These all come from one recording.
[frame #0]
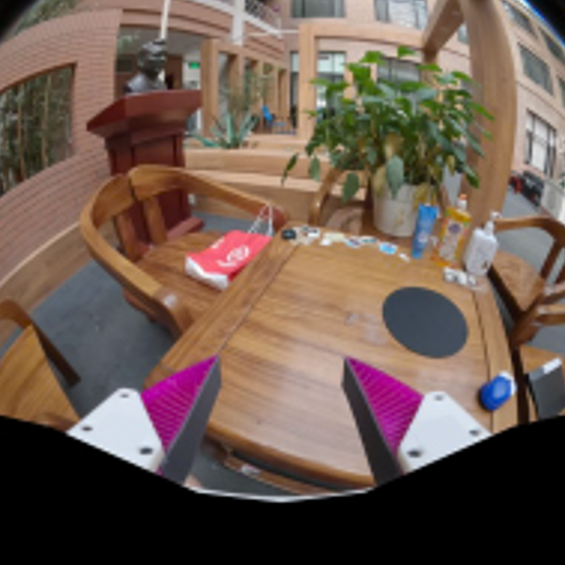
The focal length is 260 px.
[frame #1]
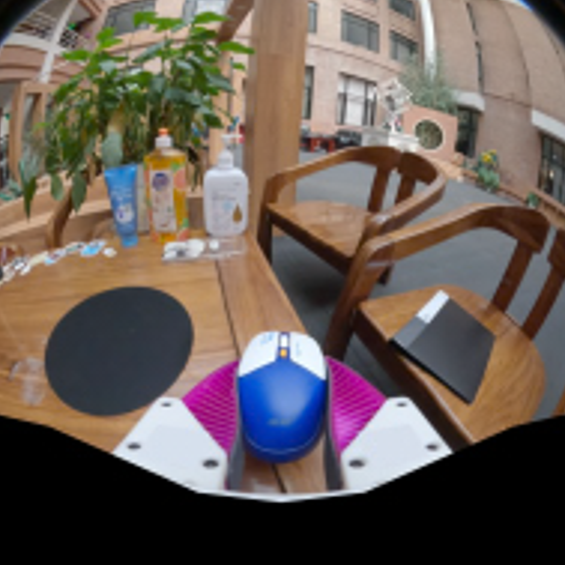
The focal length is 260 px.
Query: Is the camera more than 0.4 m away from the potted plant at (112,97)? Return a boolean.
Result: true
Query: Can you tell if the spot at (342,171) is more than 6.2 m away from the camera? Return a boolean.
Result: false
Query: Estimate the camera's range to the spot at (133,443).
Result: ~0.067 m
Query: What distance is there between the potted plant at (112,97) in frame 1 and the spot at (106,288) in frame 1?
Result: ~0.676 m
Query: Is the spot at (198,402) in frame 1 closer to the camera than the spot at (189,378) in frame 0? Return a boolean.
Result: true
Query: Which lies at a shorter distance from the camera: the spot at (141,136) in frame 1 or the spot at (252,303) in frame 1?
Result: the spot at (252,303) in frame 1
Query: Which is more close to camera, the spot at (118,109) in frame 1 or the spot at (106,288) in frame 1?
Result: the spot at (106,288) in frame 1
